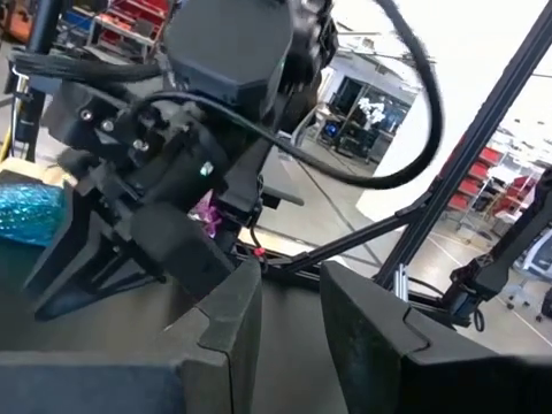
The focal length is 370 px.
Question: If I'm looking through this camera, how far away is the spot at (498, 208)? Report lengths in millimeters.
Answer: 4813 millimeters

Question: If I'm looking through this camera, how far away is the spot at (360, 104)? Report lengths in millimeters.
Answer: 5319 millimeters

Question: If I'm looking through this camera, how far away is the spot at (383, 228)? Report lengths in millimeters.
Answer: 726 millimeters

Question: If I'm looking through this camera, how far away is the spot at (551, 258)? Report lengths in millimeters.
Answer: 3990 millimeters

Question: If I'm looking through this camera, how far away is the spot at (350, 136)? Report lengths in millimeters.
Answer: 5490 millimeters

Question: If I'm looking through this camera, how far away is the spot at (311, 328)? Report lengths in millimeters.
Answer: 613 millimeters

